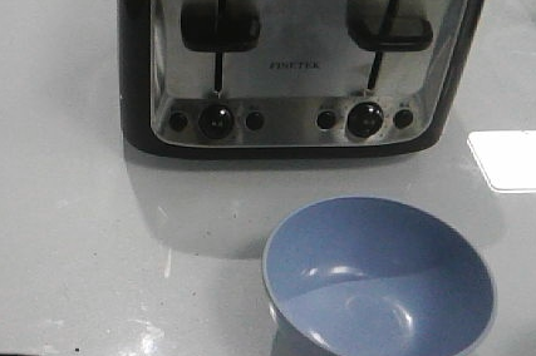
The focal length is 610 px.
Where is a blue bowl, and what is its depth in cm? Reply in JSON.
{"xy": [372, 281], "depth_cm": 42.4}
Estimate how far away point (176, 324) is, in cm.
41.2
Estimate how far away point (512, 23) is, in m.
0.672
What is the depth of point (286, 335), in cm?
36.6
